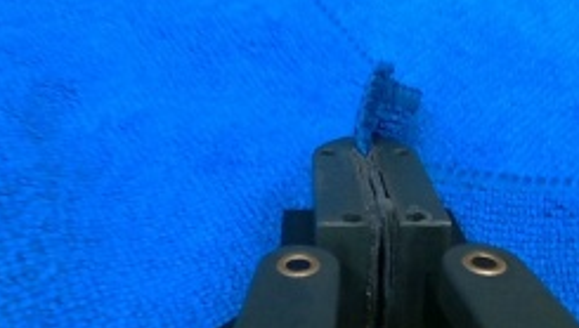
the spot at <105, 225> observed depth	9.8cm.
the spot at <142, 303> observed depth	9.1cm.
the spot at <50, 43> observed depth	12.9cm.
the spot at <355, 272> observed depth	7.7cm.
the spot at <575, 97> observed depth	12.0cm.
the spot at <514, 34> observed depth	13.8cm.
